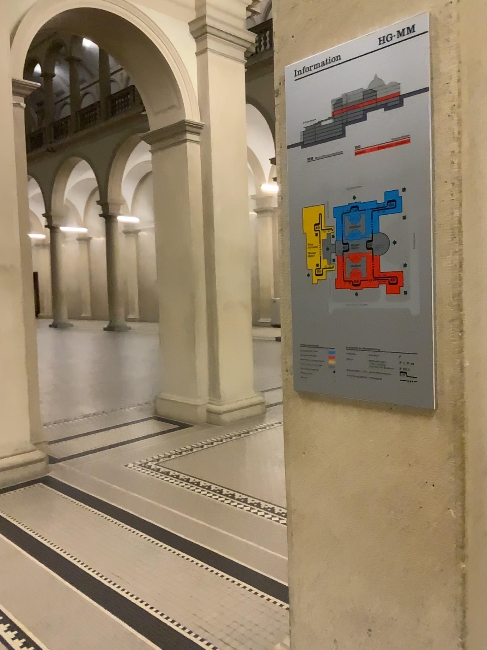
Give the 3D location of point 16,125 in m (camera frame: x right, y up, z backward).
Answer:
(-1.77, 1.56, -4.38)

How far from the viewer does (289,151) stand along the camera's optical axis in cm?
157

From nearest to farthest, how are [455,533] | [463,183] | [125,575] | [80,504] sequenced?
[463,183], [455,533], [125,575], [80,504]

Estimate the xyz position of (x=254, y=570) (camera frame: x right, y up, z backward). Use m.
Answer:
(0.06, -1.26, -2.92)

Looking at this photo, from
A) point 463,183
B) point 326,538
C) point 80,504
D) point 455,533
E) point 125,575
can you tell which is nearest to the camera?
point 463,183

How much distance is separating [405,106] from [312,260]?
442 millimetres

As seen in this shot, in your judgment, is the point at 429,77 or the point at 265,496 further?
the point at 265,496

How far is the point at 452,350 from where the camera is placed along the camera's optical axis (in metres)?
1.28

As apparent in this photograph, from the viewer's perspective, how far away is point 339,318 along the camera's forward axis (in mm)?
1482

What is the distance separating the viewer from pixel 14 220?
443 centimetres

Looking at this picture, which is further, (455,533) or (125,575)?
(125,575)

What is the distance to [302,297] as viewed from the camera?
156 cm

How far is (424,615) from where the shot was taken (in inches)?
54.7

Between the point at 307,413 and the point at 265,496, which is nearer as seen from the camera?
the point at 307,413

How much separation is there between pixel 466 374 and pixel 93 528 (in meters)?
2.89

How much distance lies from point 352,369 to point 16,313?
12.0ft

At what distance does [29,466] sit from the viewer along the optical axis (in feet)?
14.7

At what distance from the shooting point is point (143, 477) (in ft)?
14.2

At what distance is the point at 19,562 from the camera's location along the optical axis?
3123 mm

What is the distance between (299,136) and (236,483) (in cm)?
314

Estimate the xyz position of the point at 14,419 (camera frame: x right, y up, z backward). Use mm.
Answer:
(-1827, -751, -4506)

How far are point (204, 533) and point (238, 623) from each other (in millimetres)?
943

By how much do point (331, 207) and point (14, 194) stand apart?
3.67 meters
